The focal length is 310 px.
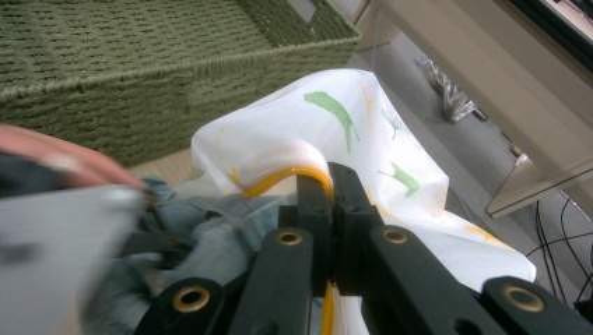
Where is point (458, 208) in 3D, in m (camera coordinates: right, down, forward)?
(0.793, 0.199, 1.484)

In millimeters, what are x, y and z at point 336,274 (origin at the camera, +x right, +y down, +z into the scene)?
(12, 31, 88)

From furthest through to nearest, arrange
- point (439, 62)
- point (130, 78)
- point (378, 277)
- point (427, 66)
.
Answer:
point (427, 66) > point (439, 62) > point (130, 78) > point (378, 277)

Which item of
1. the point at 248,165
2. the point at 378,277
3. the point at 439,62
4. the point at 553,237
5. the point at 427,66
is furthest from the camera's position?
the point at 427,66

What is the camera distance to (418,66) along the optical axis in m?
2.054

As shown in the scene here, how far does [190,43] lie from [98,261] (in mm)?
411

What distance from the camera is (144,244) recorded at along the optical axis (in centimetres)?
10.5

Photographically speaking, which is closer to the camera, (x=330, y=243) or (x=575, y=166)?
(x=330, y=243)

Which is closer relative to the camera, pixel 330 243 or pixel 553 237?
pixel 330 243

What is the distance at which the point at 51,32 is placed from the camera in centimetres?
34.9

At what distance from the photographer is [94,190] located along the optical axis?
0.251 feet

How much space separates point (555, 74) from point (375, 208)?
4.815 feet

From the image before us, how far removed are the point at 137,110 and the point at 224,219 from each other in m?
0.180

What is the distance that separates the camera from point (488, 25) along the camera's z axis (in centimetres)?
122.3

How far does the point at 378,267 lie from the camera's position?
0.223ft

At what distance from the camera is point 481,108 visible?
137.4 centimetres

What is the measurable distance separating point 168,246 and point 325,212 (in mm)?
61

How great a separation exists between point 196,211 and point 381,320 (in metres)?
0.099

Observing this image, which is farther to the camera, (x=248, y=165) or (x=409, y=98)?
(x=409, y=98)

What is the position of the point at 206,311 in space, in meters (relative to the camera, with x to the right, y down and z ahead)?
(-0.016, 0.026, 0.055)

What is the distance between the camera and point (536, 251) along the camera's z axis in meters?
1.504

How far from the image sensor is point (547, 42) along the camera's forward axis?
44.07 inches

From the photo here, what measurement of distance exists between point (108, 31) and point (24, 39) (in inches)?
3.31
